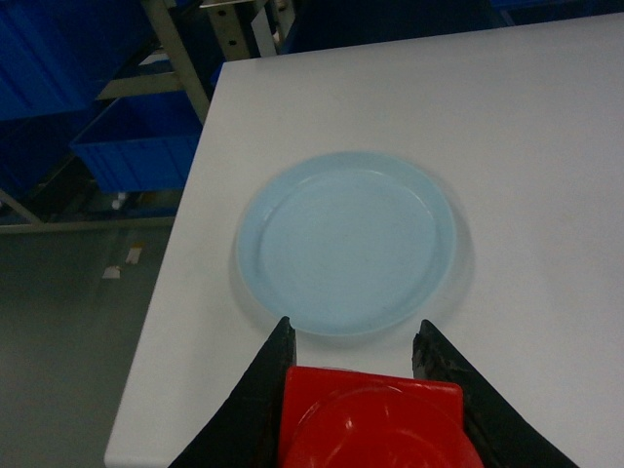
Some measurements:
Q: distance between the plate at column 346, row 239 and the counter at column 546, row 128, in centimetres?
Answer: 23.4
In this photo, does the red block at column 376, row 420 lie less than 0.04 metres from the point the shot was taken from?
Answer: No
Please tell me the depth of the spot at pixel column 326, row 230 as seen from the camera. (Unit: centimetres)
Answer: 34.7
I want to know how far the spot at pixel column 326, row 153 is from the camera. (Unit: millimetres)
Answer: 408
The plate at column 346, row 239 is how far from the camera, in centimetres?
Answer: 33.9
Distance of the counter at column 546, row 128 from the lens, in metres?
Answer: 0.382
